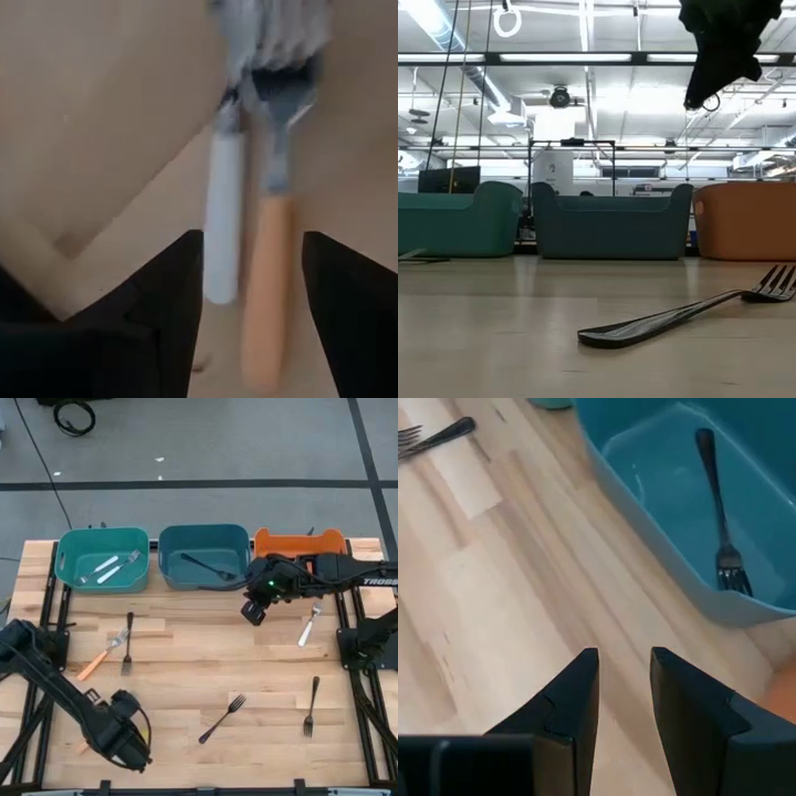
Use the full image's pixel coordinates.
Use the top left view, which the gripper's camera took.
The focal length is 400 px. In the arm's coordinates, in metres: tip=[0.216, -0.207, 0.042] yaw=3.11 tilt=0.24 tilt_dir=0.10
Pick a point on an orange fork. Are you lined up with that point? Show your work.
Orange fork: at (271, 269)
Going straight down, the gripper lands at: (280, 178)
Offset right in the image ≈ -0.002 m
Offset up in the image ≈ -0.044 m
Image right, in the arm's axes = (cos(yaw), sin(yaw)) = (cos(3.11), sin(3.11)) = (-1.000, 0.032)
Image up, in the arm's axes = (-sin(yaw), cos(yaw)) = (-0.032, -1.000)
Move = offset right * image right + offset up * image up = -0.002 * (-1.000, 0.032) + (-0.044) * (-0.032, -1.000) = (0.003, 0.044) m
New position = tip + move = (0.216, -0.207) + (0.003, 0.044) = (0.219, -0.163) m
Distance to move = sqrt(0.003^2 + 0.044^2) = 0.044 m
Lined up (within 0.02 m)? 0.044 >= 0.02, so no
